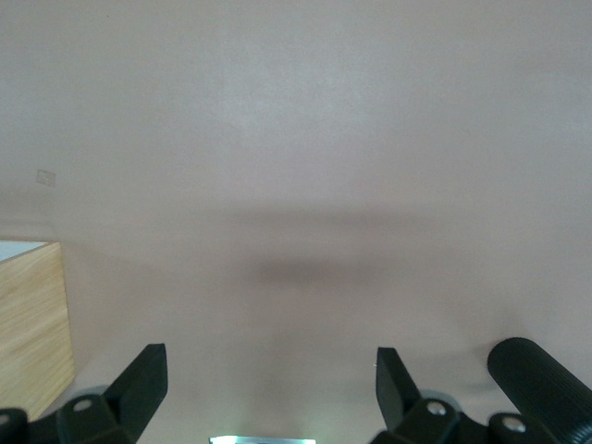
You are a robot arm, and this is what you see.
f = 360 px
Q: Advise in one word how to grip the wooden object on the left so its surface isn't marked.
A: Gently
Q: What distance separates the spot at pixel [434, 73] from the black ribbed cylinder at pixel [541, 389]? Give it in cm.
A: 47.0
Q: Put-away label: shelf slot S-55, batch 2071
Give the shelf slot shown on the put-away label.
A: Slot S-55
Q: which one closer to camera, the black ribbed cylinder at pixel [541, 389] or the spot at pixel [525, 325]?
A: black ribbed cylinder at pixel [541, 389]
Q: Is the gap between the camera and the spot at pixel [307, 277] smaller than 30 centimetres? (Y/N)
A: N.
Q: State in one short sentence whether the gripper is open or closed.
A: The gripper is open.
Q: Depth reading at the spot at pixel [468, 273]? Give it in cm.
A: 58.2
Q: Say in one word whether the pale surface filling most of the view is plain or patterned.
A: Plain
